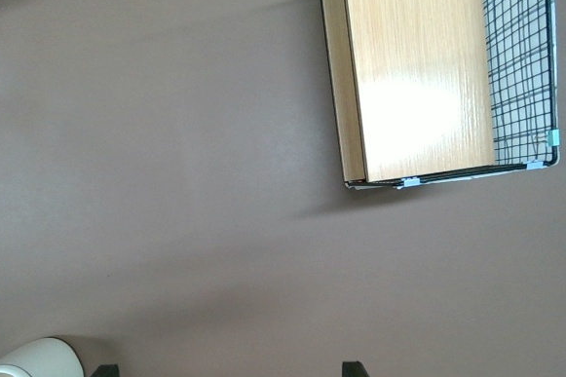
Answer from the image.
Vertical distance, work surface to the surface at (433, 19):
15.7 centimeters.
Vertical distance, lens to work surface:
62.1 centimeters.
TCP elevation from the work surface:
47.4 centimeters.
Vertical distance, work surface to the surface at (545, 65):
23.9 centimeters.
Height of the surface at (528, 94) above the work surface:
21.8 centimeters.
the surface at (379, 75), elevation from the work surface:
15.8 centimeters.
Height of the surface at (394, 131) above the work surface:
15.9 centimeters.
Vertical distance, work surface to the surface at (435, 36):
15.7 centimeters.
